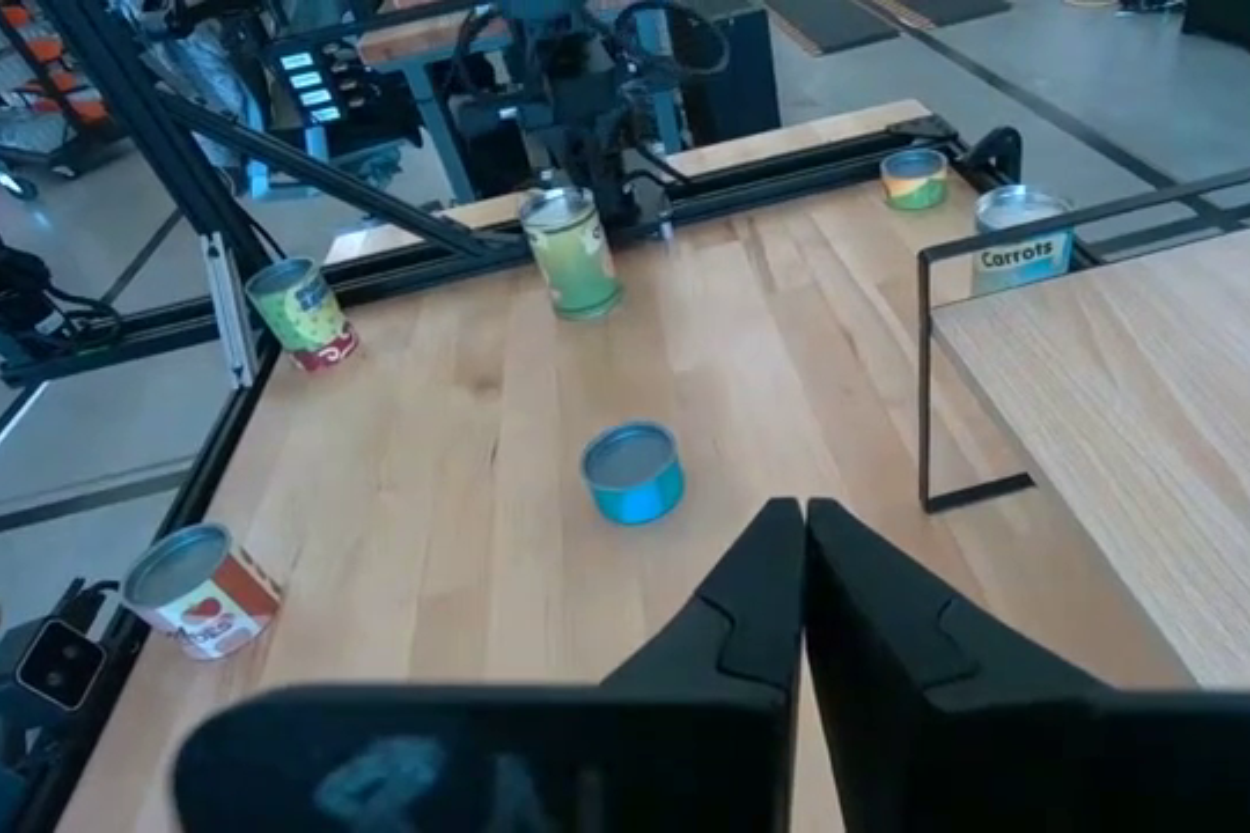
Q1. With x counting up from the image's left edge, would assigning the red-labelled can at (202, 591)'s x to the teal can at (628, 463) by mistake give an x that is too small or too large?
A1. too small

Q2. Cropping steadily from the left border, which object starts losing pixels first: the green-labelled can at (556, 216) or the red-labelled can at (202, 591)?
A2. the red-labelled can

Q3. In pixel coordinates with the origin at the top-left and y increasing downward, which has the larger y value: the green-labelled can at (556, 216) or the teal can at (628, 463)?
A3. the teal can

